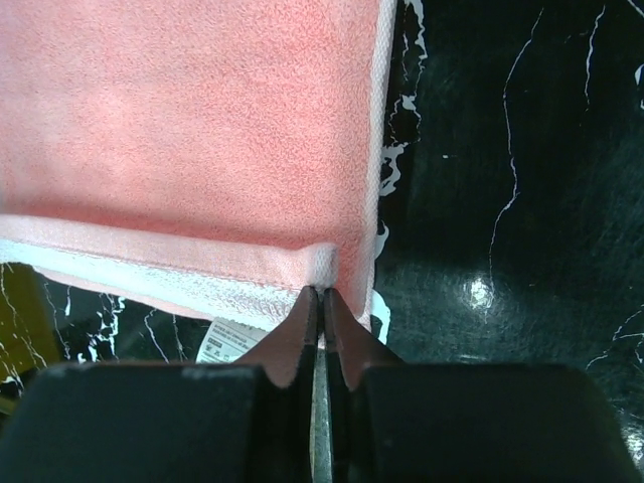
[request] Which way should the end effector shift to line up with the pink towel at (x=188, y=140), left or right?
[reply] Left
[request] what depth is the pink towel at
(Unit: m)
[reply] 0.174 metres
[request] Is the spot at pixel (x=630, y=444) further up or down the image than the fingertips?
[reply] Down
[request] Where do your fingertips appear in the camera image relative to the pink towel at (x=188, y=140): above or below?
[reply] Below
